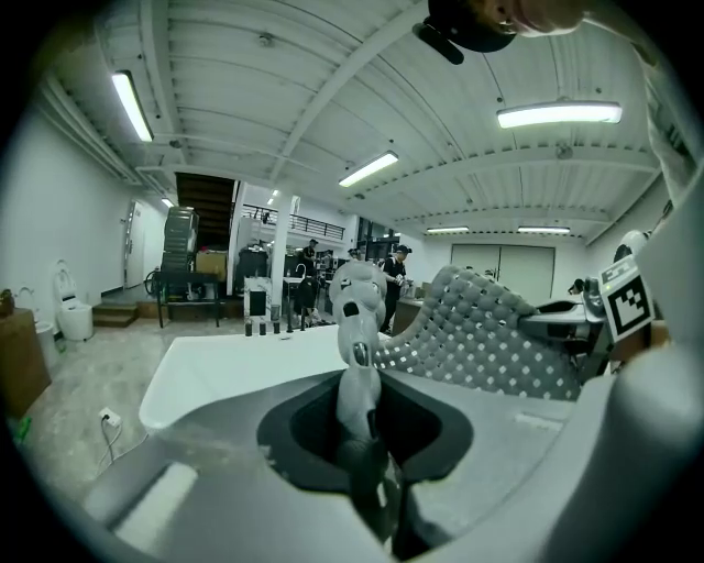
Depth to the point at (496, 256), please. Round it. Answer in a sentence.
Relative to the camera, the point at (496, 256) sits at a depth of 3.4 m.

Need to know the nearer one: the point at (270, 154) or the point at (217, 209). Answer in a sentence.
Of the point at (270, 154) and the point at (217, 209), the camera is closer to the point at (270, 154).

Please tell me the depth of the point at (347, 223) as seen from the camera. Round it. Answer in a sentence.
The estimated depth of the point at (347, 223) from the camera is 4.4 m.

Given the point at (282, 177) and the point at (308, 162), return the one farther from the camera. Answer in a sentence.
Of the point at (282, 177) and the point at (308, 162), the more distant from the viewpoint is the point at (282, 177).

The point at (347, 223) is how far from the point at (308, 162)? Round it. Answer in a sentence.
A straight line from the point at (308, 162) to the point at (347, 223) would be 2.4 m long.

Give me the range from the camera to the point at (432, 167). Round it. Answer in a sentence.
The point at (432, 167) has a depth from the camera of 1.8 m.

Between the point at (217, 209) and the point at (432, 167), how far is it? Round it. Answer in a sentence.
From the point at (432, 167) to the point at (217, 209) it is 4.0 m.

